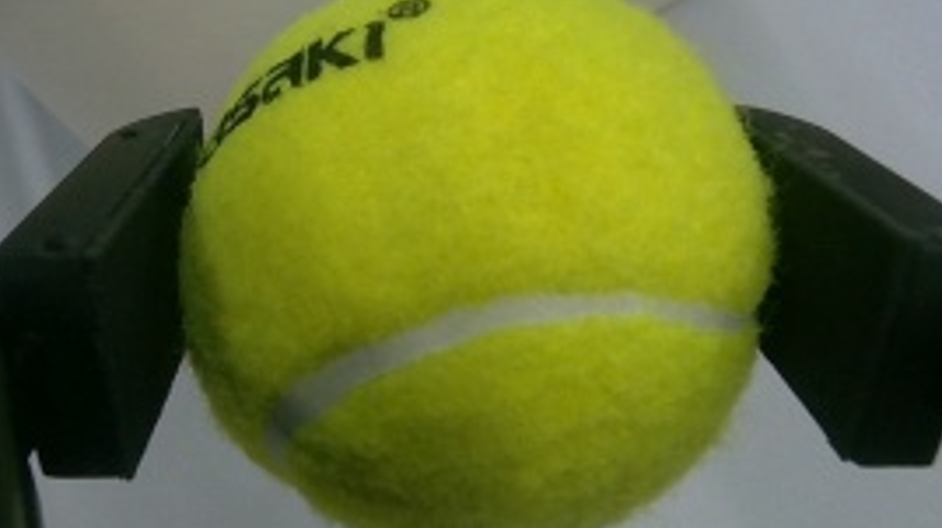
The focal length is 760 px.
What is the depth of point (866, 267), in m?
0.07
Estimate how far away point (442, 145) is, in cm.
7.0
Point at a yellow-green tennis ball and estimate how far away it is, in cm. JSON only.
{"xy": [474, 257], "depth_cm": 6.7}
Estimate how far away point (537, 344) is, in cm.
6.7
